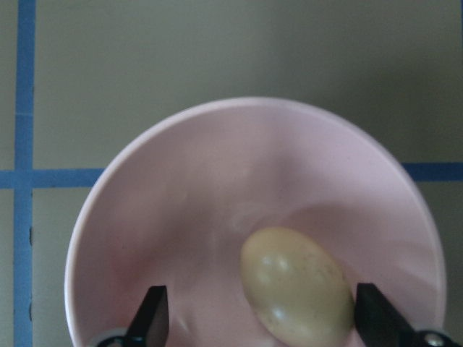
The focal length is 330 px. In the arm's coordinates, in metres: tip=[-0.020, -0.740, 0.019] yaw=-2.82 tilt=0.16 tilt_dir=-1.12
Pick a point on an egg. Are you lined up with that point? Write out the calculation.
Egg: pixel (298, 294)
Spot straight below the gripper: (259, 294)
Error right in the picture ≈ 0.015 m
Error up in the picture ≈ 0.008 m
Picture right, in the arm's axes = (cos(yaw), sin(yaw)) = (cos(-2.82), sin(-2.82)) = (-0.949, -0.316)
Picture up, in the arm's axes = (-sin(yaw), cos(yaw)) = (0.316, -0.949)
Move = error right * picture right + error up * picture up = 0.015 * (-0.949, -0.316) + 0.008 * (0.316, -0.949) = (-0.012, -0.012) m
New position = tip + move = (-0.020, -0.740) + (-0.012, -0.012) = (-0.032, -0.752) m
Distance to move = sqrt((-0.012)^2 + (-0.012)^2) = 0.017 m
Lined up (within 0.02 m)? 0.017 < 0.02, so yes
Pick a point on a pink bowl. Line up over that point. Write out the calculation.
Pink bowl: pixel (230, 168)
Spot straight below the gripper: (259, 294)
Error right in the picture ≈ -0.013 m
Error up in the picture ≈ 0.061 m
Picture right, in the arm's axes = (cos(yaw), sin(yaw)) = (cos(-2.82), sin(-2.82)) = (-0.949, -0.316)
Picture up, in the arm's axes = (-sin(yaw), cos(yaw)) = (0.316, -0.949)
Move = error right * picture right + error up * picture up = -0.013 * (-0.949, -0.316) + 0.061 * (0.316, -0.949) = (0.032, -0.054) m
New position = tip + move = (-0.020, -0.740) + (0.032, -0.054) = (0.012, -0.794) m
Distance to move = sqrt(0.032^2 + (-0.054)^2) = 0.063 m
Lined up already (within 0.02 m)? 0.063 >= 0.02, so no
